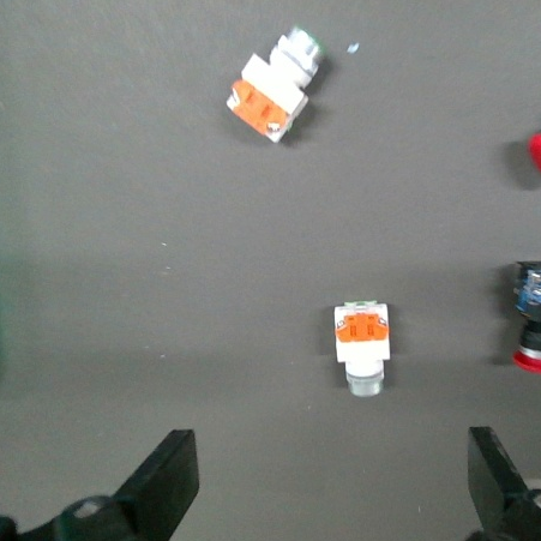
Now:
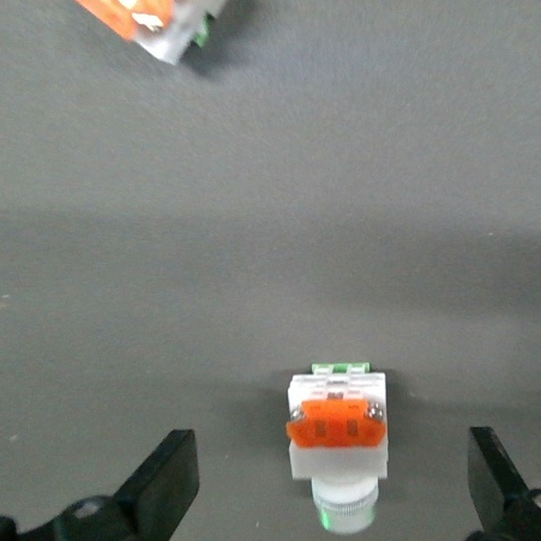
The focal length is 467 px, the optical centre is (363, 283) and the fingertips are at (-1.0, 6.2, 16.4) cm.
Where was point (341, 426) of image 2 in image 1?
[365, 329]
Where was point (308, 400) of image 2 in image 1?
[347, 315]
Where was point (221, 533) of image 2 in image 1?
[287, 412]
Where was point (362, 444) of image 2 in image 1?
[376, 339]
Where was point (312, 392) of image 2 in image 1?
[348, 313]
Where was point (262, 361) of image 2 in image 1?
[316, 303]
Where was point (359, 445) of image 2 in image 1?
[374, 339]
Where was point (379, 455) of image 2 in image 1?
[385, 345]
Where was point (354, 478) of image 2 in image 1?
[371, 361]
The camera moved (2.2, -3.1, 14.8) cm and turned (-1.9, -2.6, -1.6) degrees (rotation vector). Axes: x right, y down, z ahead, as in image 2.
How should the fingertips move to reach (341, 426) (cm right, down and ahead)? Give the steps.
Same point in image 1: (365, 329)
Lens distortion: small
Corrected for the turn = (365, 329) rotated by (1.9, 2.6, 1.6) degrees = (385, 314)
Shift in y = 314 - 426 = -112 px
Pixels from centre = 314 - 283 = 31 px
Depth = (focal length · move down - pixels from centre · move ahead) / shift = (467 · (-3.1) - 31 · 14.8) / (-112) = (-1447.7 - 458.8) / (-112) = -1906.5 / (-112) = 17.0 cm
Right of the camera = (x - centre x) · depth / focal length = (341 - 363) · 17.0 / 467 = -0.8 cm
Down from the camera = (y - centre y) · depth / focal length = (426 - 283) · 17.0 / 467 = 5.2 cm
From the fingertips = (right, down, depth) - fingertips = (-0.8, 5.2, 17.0) - (-1.0, 6.2, 16.4) = (0.2, -1.0, 0.6) cm
Between the fingers? maybe
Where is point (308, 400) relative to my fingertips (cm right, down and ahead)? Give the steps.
Same point in image 1: (347, 315)
Lens distortion: small
Corrected for the turn = (347, 315) rotated by (1.9, 2.6, 1.6) degrees = (368, 299)
Shift in y = 299 - 400 = -101 px
Pixels from centre = 299 - 283 = 16 px
Depth = (focal length · move down - pixels from centre · move ahead) / shift = (467 · (-3.1) - 16 · 14.8) / (-101) = (-1447.7 - 236.8) / (-101) = -1684.5 / (-101) = 16.7 cm
Right of the camera = (x - centre x) · depth / focal length = (308 - 363) · 16.7 / 467 = -2.0 cm
Down from the camera = (y - centre y) · depth / focal length = (400 - 283) · 16.7 / 467 = 4.2 cm
From the fingertips = (right, down, depth) - fingertips = (-2.0, 4.2, 16.7) - (-1.0, 6.2, 16.4) = (-1.0, -2.0, 0.3) cm
Between the fingers? no
